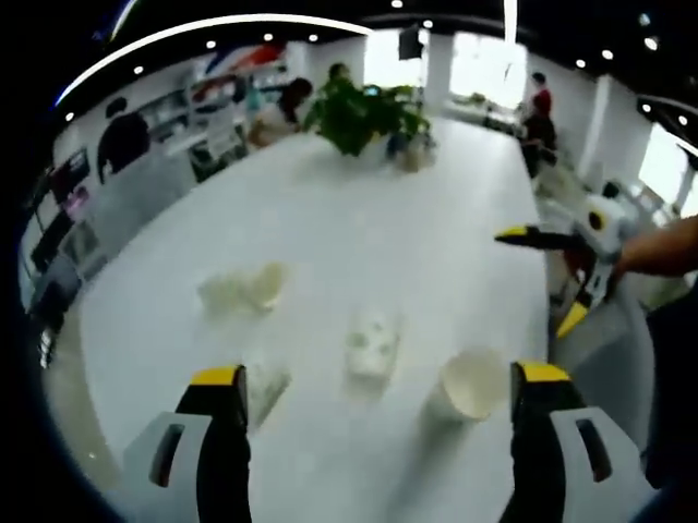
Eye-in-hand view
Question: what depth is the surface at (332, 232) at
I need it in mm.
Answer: 478 millimeters

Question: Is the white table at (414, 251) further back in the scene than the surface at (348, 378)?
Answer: Yes

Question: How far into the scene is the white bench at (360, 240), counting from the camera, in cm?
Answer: 46.1 centimeters

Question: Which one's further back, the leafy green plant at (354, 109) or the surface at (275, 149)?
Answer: The surface at (275, 149)

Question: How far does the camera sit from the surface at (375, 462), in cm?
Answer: 19.9 centimeters

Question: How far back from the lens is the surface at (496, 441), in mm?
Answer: 203 millimeters

